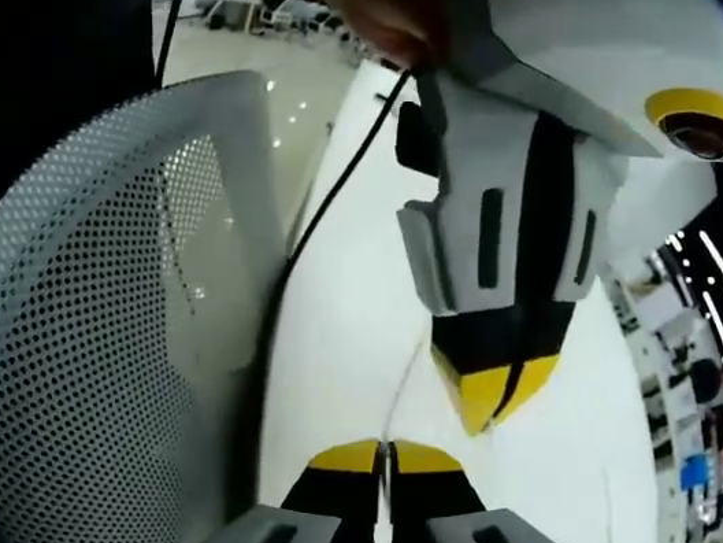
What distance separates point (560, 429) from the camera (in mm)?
294

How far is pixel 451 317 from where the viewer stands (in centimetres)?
8.4

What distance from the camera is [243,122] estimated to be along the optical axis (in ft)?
0.486

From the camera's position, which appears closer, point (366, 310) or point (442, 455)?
point (442, 455)

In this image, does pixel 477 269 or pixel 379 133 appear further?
pixel 379 133

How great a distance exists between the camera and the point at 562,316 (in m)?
0.089

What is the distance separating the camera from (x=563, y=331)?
0.299 feet

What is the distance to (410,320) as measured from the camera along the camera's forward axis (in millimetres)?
283

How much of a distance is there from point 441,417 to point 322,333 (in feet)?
0.430

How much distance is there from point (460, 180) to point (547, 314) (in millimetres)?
63

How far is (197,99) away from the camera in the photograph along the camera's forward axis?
0.108 m

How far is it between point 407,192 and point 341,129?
17.3cm

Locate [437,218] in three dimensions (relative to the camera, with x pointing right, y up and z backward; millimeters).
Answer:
(18, 13, -68)

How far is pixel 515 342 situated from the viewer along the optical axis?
0.291ft

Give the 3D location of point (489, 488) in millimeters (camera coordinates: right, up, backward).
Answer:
(120, -208, -199)

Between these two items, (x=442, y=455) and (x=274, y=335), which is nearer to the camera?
(x=442, y=455)

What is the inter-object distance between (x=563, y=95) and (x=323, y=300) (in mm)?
227
